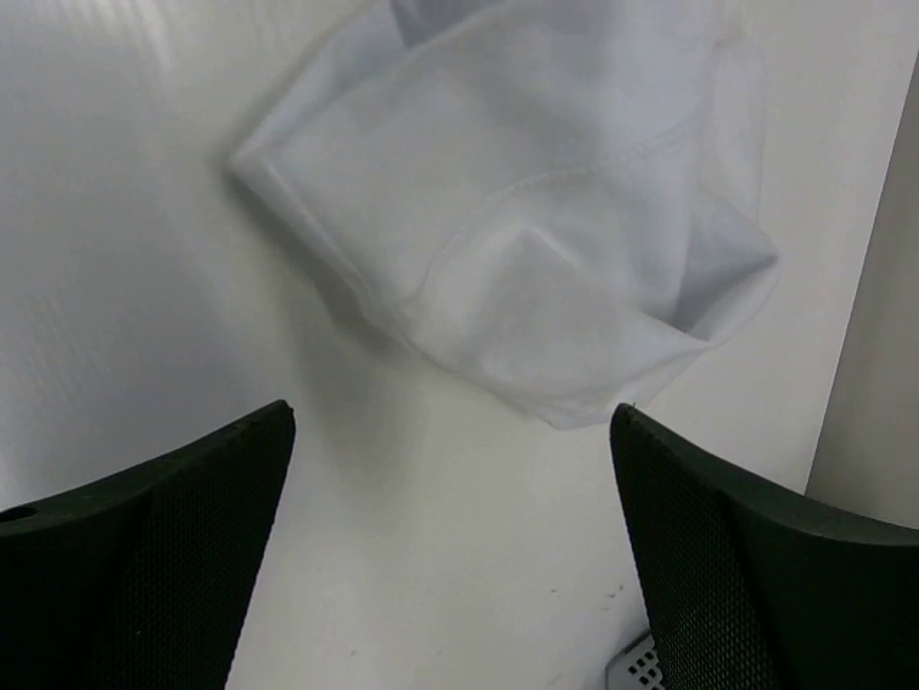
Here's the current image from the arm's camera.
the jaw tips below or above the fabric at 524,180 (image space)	below
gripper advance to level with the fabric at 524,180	9.1 centimeters
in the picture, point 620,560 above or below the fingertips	below
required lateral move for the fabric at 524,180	right
